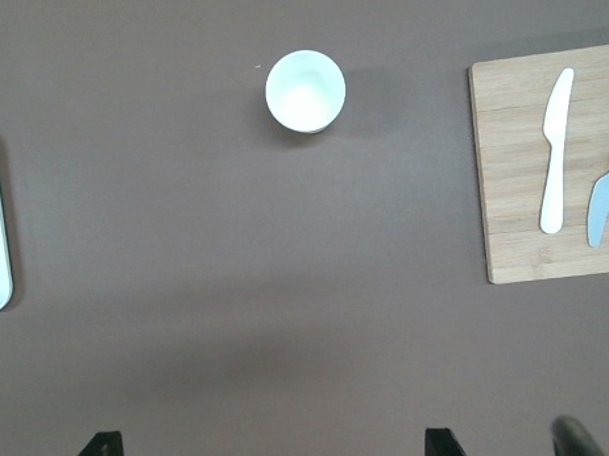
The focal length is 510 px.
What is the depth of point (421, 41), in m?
0.551
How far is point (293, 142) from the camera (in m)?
0.568
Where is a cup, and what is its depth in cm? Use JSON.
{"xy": [306, 83], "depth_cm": 54.0}
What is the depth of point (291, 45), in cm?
56.1
